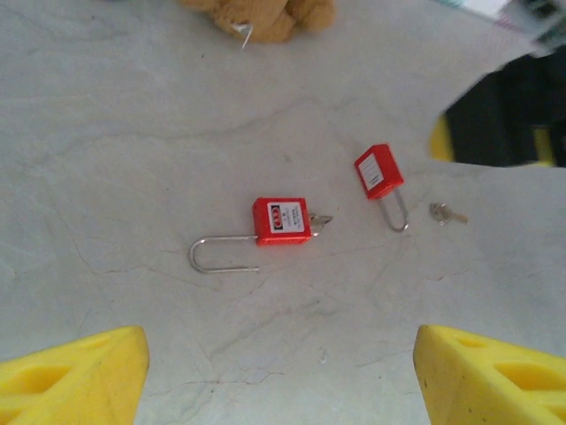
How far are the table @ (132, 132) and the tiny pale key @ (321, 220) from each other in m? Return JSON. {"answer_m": 0.186}
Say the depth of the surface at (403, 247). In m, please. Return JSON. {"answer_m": 0.359}
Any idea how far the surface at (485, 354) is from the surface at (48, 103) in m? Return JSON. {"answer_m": 0.341}
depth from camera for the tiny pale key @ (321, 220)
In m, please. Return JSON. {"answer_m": 0.323}
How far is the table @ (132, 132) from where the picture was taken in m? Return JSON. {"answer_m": 0.303}
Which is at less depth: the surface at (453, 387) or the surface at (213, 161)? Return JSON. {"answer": "surface at (453, 387)"}
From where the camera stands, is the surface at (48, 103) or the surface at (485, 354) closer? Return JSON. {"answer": "surface at (485, 354)"}
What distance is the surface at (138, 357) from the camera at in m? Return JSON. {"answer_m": 0.088}
